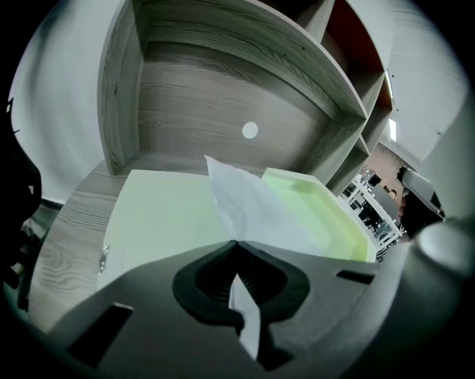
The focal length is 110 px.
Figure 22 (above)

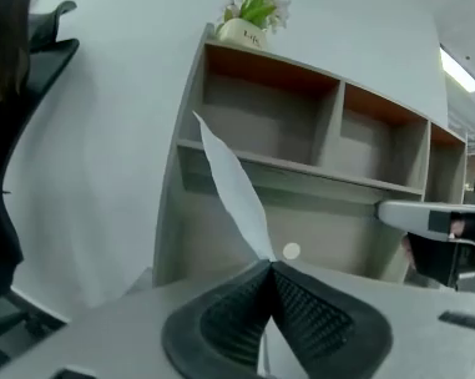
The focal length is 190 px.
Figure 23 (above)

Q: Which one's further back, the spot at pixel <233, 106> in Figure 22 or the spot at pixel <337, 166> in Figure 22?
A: the spot at pixel <337, 166> in Figure 22
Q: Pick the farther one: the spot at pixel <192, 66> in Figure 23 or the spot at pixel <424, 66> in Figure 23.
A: the spot at pixel <424, 66> in Figure 23
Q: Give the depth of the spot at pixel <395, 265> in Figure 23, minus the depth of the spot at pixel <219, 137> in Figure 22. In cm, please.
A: 11.4 centimetres
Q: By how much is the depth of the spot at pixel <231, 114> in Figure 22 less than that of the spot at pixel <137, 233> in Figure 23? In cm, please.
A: 22.2 centimetres
